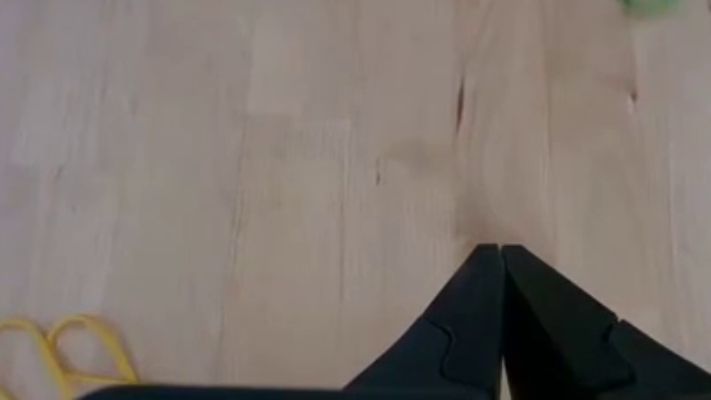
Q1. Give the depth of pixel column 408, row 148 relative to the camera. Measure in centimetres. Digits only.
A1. 25.6

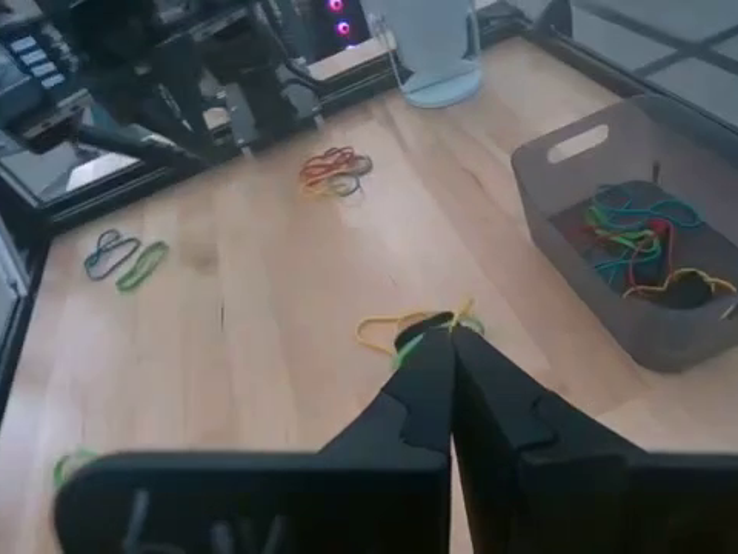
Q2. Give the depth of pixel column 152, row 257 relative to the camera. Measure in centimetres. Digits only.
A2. 59.5

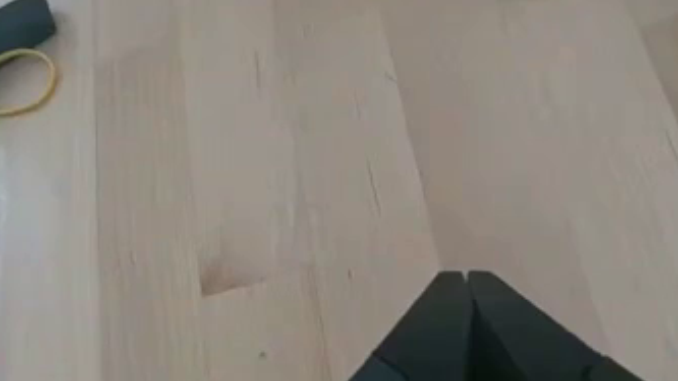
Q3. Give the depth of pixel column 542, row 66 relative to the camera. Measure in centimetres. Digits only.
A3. 24.8

